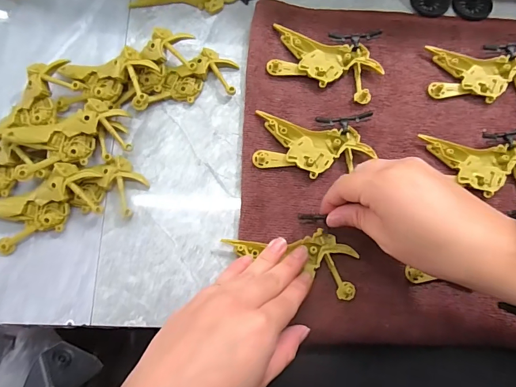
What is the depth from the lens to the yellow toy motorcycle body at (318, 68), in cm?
34.6
